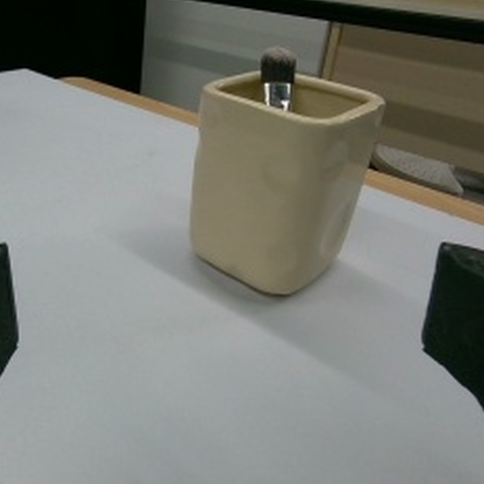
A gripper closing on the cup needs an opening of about 93mm.
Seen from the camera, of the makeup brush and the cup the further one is the makeup brush.
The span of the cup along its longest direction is 130mm.
